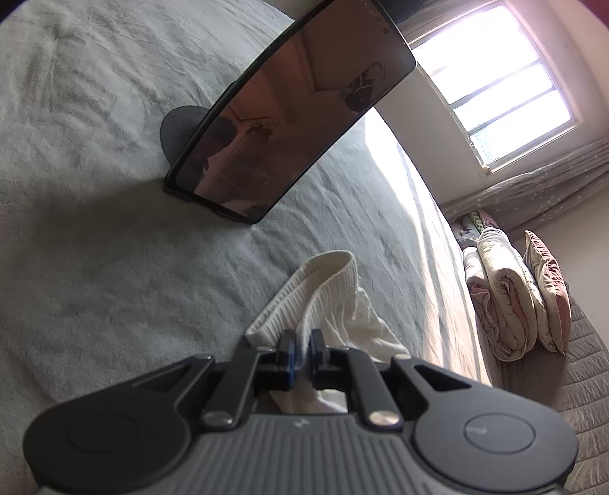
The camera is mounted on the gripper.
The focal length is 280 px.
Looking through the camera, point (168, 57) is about 18.9 cm away.
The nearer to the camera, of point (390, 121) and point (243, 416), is point (243, 416).
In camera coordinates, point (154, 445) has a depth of 4.7 cm.
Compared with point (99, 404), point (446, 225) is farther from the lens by 130.9 cm.
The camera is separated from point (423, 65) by 191.4 cm.
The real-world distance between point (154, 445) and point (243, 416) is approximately 2.5 cm.
